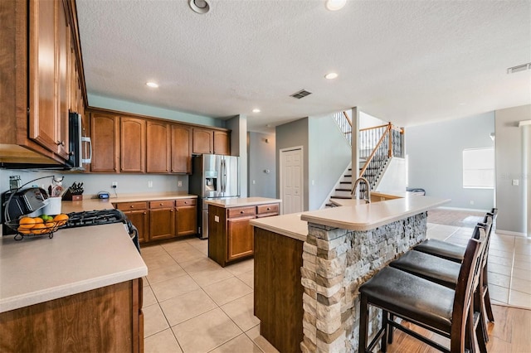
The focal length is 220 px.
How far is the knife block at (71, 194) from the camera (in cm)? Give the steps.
Edges: (63, 195), (82, 195)
True span ≈ 30.4 cm
Span in the image = 82 − 63 = 19 px
Depth = focal length × true span ÷ span in the image = 220 × 30.4 ÷ 19 = 352.0 cm
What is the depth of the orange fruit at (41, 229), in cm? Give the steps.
Edges: (31, 230), (48, 229)
True span ≈ 10.0 cm
Span in the image = √((48 − 31)² + (230 − 229)²) = 17 px
Depth = focal length × true span ÷ span in the image = 220 × 10.0 ÷ 17 = 129.4 cm
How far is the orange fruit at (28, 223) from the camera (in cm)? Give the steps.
Edges: (19, 222), (35, 222)
True span ≈ 9.1 cm
Span in the image = 35 − 19 = 16 px
Depth = focal length × true span ÷ span in the image = 220 × 9.1 ÷ 16 = 125.1 cm
